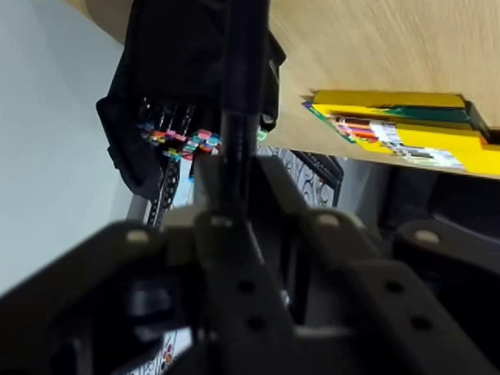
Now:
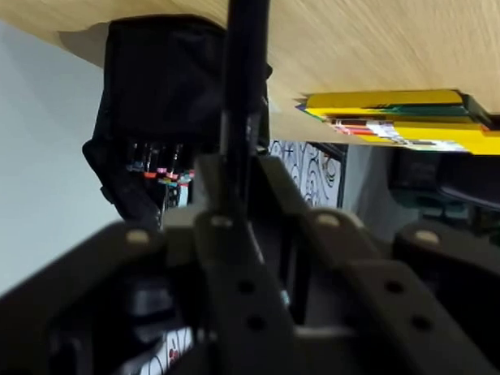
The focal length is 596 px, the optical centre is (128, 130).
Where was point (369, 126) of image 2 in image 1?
[372, 126]
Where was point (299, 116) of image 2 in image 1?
[304, 116]
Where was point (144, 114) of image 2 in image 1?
[161, 74]
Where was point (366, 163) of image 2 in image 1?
[359, 196]
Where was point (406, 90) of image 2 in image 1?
[411, 92]
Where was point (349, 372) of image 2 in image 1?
on the gripper
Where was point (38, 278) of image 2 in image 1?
on the gripper
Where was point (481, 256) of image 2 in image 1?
on the gripper
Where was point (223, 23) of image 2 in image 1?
out of view
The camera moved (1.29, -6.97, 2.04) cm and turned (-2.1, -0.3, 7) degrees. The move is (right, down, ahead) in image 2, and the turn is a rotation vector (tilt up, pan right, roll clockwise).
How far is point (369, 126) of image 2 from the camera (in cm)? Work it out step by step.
Match in image 1: (372, 126)
Lens distortion: small
With the camera's turn undone = (372, 126) rotated by (2.1, 0.3, -7) degrees = (372, 74)
Disparity in y = 74 - 126 = -52 px
Pixels from centre = 74 - 130 = -56 px
Depth = (focal length · move down - pixels from centre · move ahead) / disparity = (596 · (-6.97) - (-56) · 2.04) / (-52) = (-4154.12 - (-114.24)) / (-52) = -4039.88 / (-52) = 77.7 cm
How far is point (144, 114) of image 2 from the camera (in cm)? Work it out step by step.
Match in image 1: (161, 74)
Lens distortion: small
With the camera's turn undone = (161, 74) rotated by (2.1, 0.3, -7) degrees = (156, 48)
Disparity in y = 48 - 114 = -66 px
Pixels from centre = 48 - 130 = -82 px
Depth = (focal length · move down - pixels from centre · move ahead) / disparity = (596 · (-6.97) - (-82) · 2.04) / (-66) = (-4154.12 - (-167.28)) / (-66) = -3986.84 / (-66) = 60.4 cm
